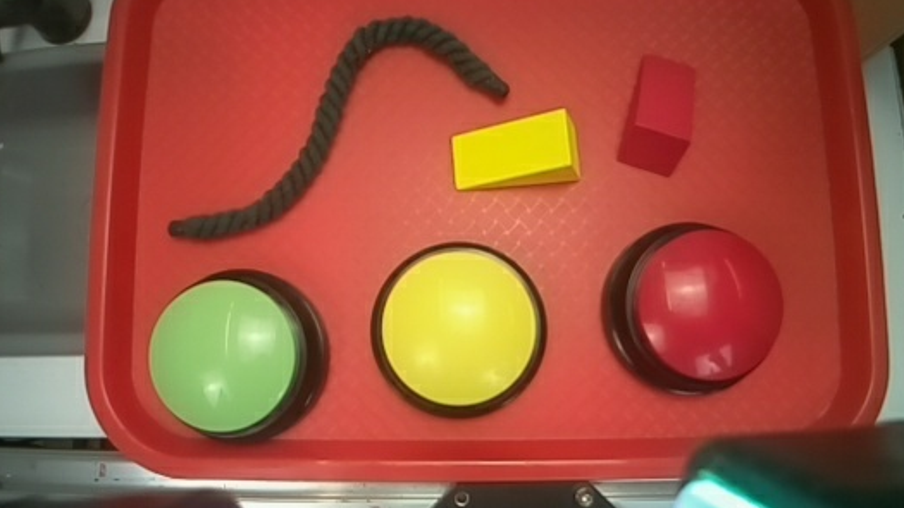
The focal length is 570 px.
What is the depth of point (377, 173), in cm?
30.9
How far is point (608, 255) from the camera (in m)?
0.305
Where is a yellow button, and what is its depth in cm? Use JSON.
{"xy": [460, 326], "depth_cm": 26.3}
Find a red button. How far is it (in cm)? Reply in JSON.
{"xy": [703, 303], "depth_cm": 26.7}
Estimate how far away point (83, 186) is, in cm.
31.2
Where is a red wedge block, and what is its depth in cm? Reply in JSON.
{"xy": [658, 116], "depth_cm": 29.1}
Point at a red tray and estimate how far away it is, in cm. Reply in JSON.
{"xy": [210, 109], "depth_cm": 31.4}
